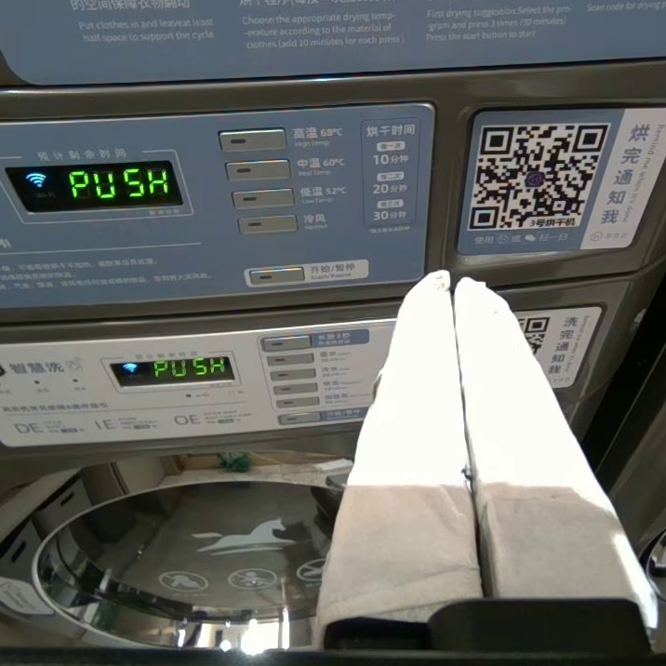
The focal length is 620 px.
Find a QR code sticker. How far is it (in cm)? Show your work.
Pixel: (538, 157)
Edge pixels: (475, 176), (595, 176)
Span in pixels = 595 − 475 = 120 px
Actual span ≈ 6.2 cm
Distance = focal length × actual span ÷ span in pixels = 620 × 6.2 ÷ 120 = 32.0 cm
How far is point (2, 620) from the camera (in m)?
0.722
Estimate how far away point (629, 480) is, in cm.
62.5
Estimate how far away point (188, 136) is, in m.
0.257
